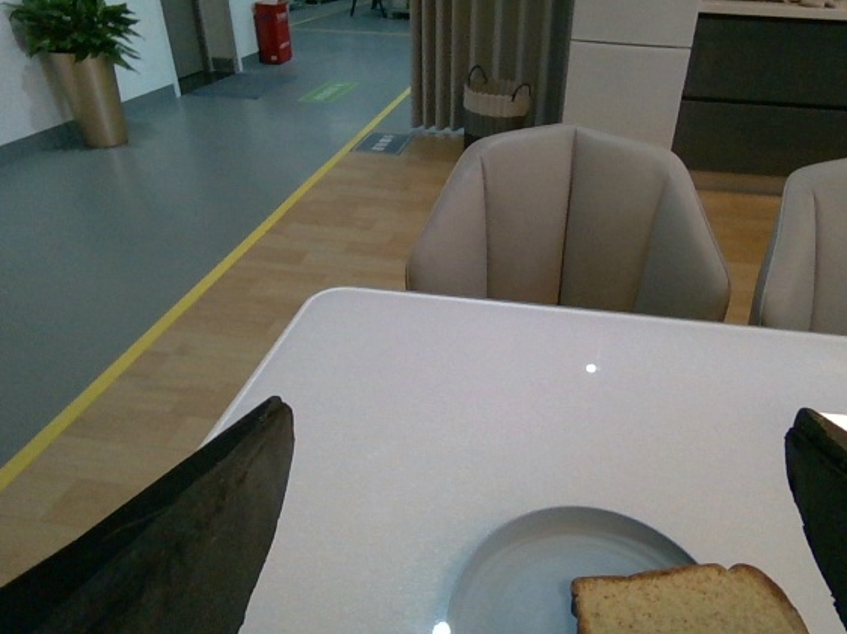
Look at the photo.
Compared with the bread near (709,604), the jaws are further to the left in the image.
Horizontal move in the image needed to bring the plate near (510,600) to the bread near (709,604): right.
Gripper direction (vertical, image) to get closer to the plate near (510,600): down.
Gripper direction (vertical, image) to get away from the bread near (709,604): up.
